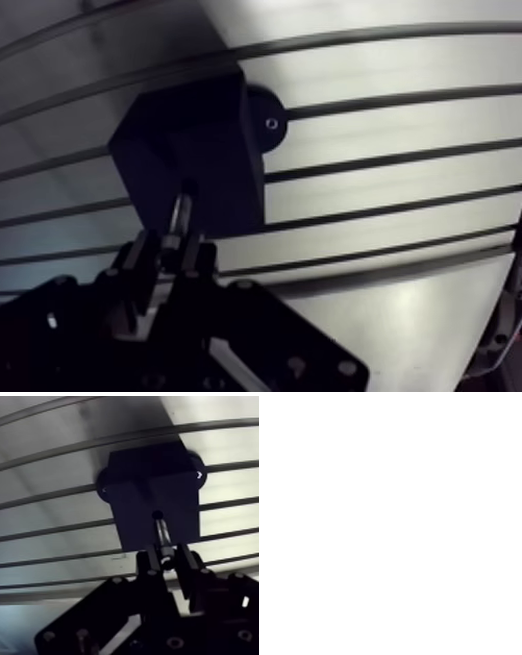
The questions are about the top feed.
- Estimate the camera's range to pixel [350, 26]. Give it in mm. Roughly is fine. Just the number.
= 233
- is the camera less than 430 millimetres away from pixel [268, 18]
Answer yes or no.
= yes
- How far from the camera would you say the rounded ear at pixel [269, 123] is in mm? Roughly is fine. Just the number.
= 263
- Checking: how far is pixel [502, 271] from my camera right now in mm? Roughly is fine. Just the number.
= 364
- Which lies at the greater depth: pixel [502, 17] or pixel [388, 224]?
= pixel [388, 224]
